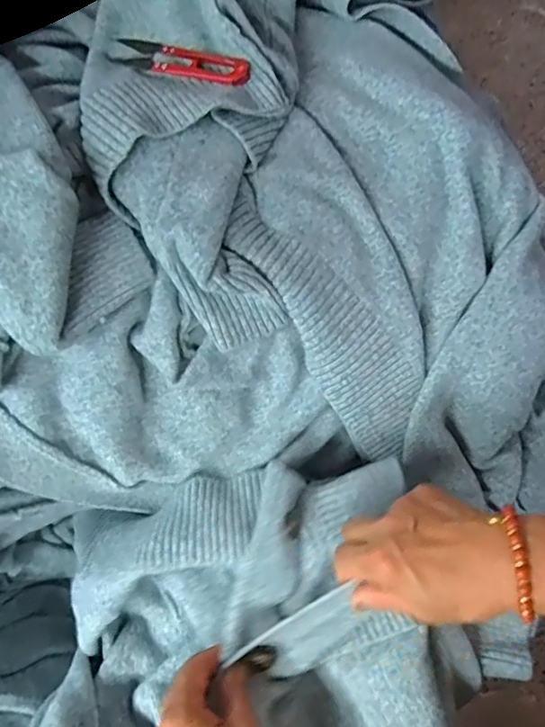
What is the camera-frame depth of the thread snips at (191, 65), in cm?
43.5
